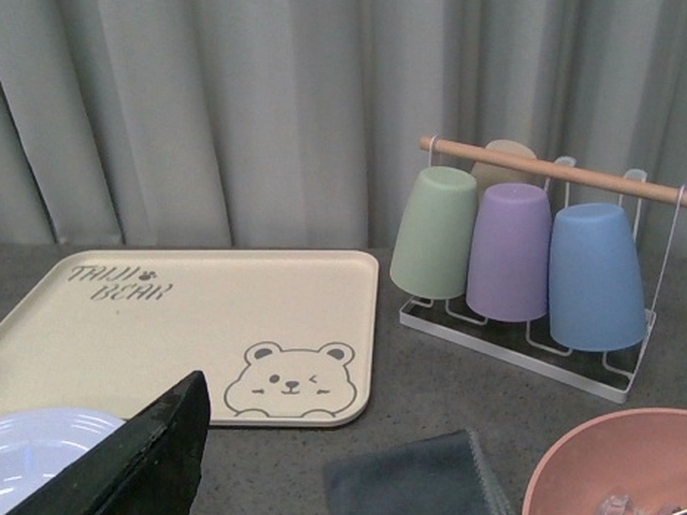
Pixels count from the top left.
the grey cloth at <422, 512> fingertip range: 34.6 centimetres
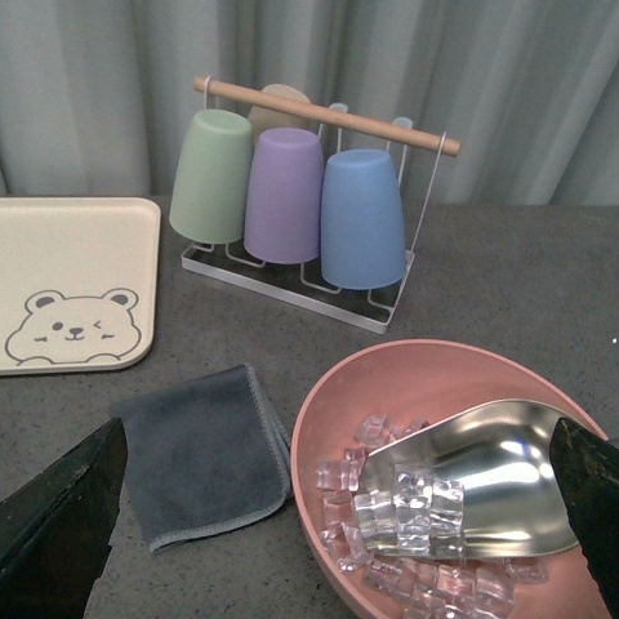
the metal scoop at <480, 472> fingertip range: 26.0 centimetres
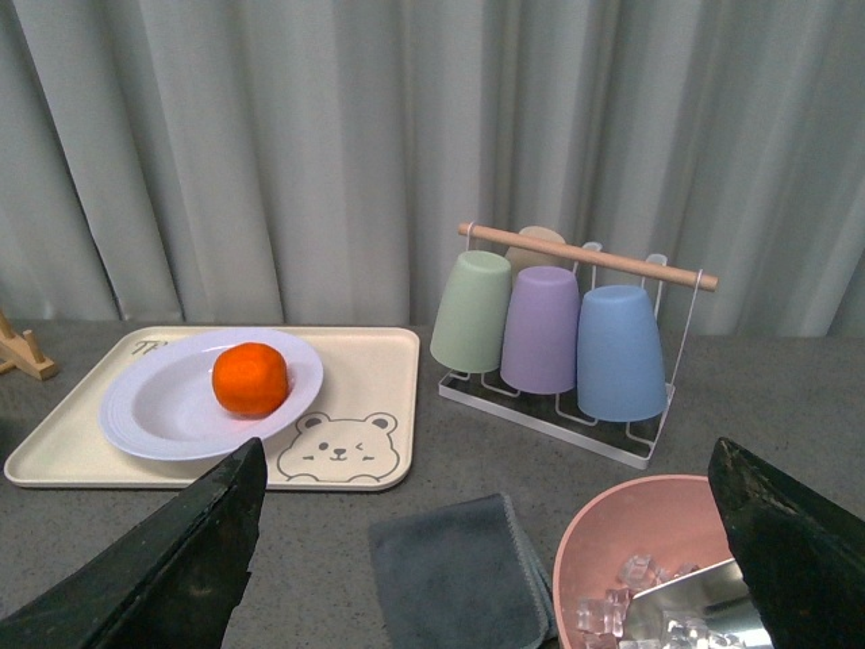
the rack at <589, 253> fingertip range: 44.3 centimetres
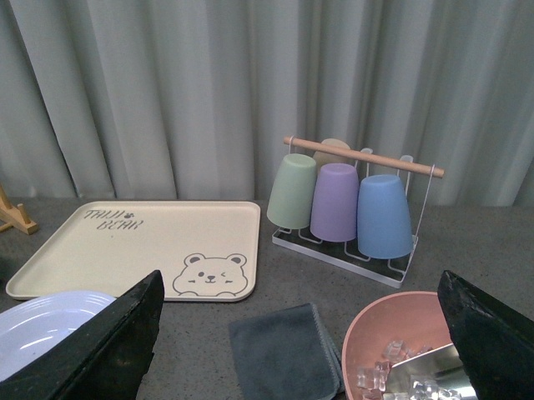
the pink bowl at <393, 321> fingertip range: 32.3 centimetres
